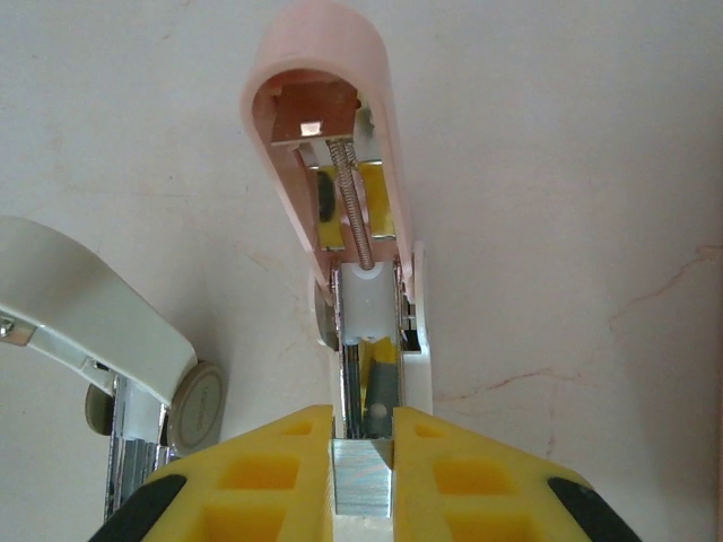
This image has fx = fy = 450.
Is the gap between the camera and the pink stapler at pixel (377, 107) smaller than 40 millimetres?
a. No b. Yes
a
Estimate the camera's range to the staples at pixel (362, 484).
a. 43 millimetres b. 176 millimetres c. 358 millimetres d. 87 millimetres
d
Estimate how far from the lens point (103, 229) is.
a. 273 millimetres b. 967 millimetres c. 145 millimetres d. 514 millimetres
c
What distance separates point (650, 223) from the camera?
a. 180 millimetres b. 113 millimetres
b
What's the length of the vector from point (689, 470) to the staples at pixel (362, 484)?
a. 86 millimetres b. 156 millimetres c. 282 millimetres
a
